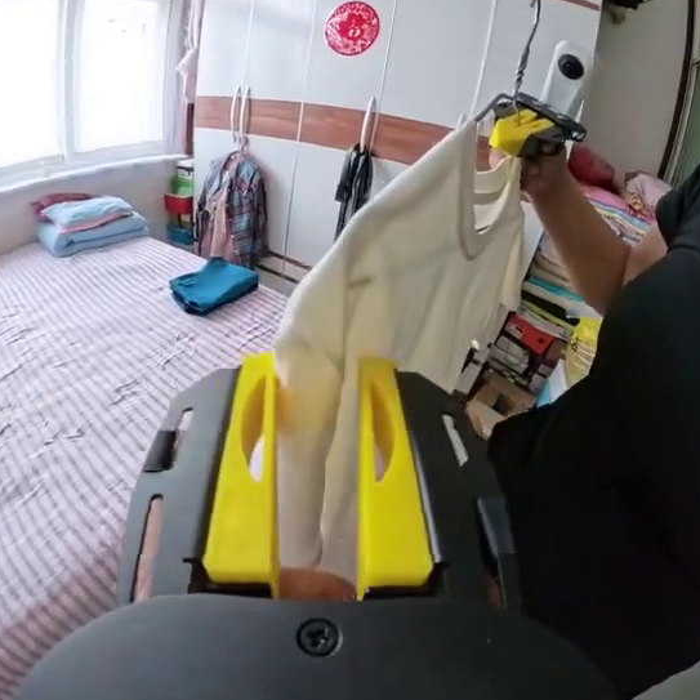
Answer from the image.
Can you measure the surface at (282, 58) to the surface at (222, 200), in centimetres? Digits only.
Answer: 128
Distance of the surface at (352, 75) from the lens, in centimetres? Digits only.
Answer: 215
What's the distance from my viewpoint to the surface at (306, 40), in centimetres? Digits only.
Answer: 214
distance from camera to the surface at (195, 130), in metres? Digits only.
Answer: 2.97
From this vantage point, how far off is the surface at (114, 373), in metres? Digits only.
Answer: 1.36
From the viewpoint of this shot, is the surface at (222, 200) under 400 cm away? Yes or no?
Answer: yes
